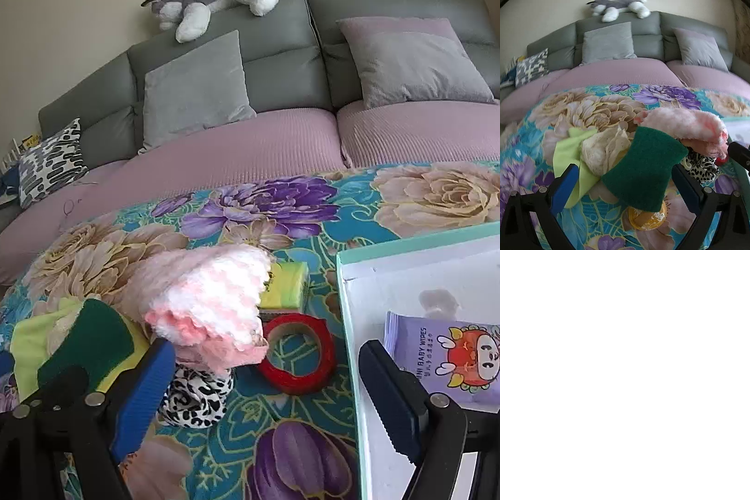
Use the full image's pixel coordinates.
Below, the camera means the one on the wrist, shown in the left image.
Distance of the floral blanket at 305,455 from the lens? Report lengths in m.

Somewhere near 0.127 meters.

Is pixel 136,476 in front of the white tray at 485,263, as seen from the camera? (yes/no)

yes

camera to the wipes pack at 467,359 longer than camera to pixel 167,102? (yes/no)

no

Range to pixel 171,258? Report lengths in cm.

Looks like 21.5 centimeters.

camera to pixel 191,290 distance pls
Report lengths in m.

The depth is 0.135 meters.

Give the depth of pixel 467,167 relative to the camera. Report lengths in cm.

Roughly 29.5 centimeters from the viewpoint.

